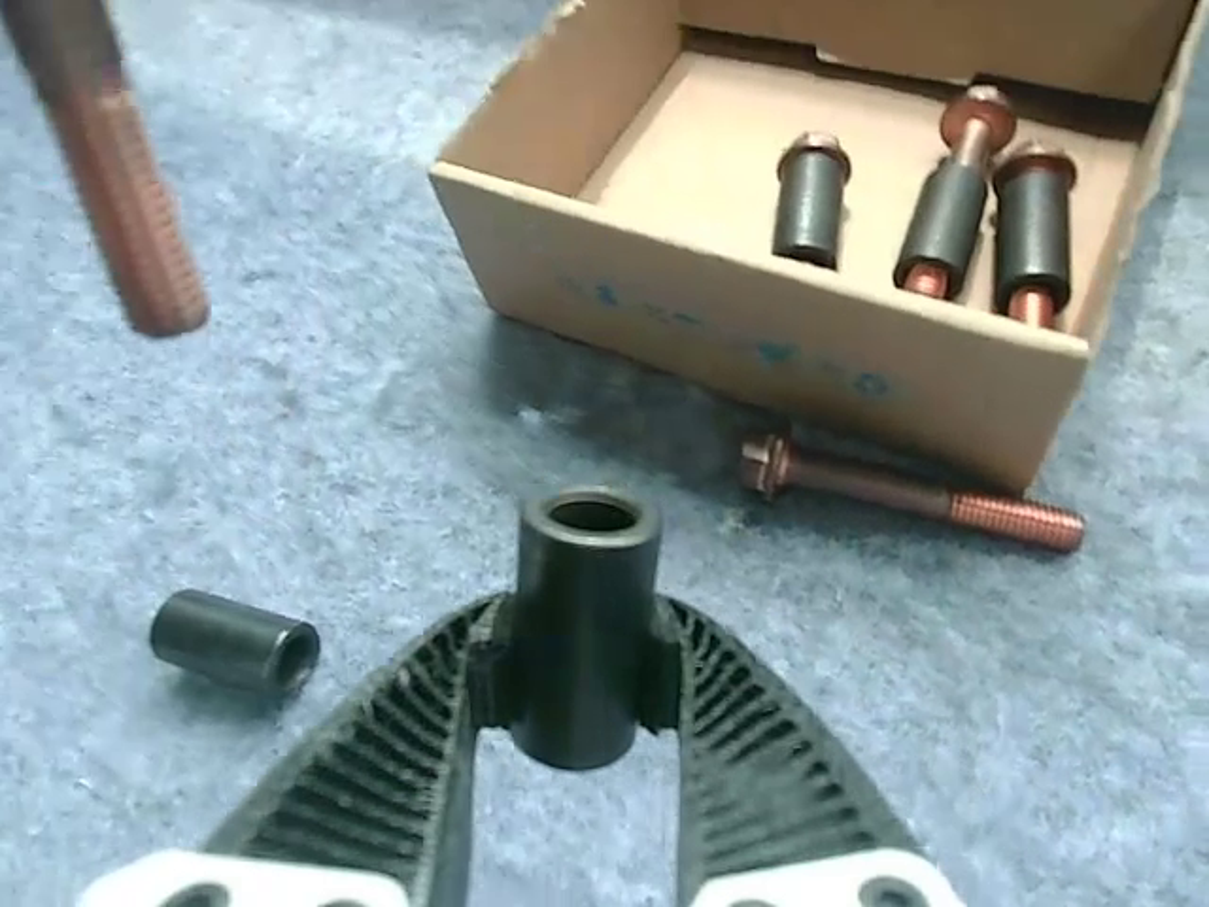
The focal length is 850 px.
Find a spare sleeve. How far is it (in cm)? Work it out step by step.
Location: (237, 641)
Edge pixels: (155, 618), (313, 670)
Size in pixels = sqrt((313 - 155)^2 + (670 - 618)^2) = 166 px
True size: about 3.8 cm
Distance = focal length * true size / size in pixels = 850 * 3.8 / 166 = 19.5 cm
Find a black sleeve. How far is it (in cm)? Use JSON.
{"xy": [590, 569], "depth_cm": 10.3}
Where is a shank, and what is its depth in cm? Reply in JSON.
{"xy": [123, 189], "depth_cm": 9.1}
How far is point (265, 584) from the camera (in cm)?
21.5
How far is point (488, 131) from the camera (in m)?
0.222
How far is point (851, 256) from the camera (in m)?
0.238
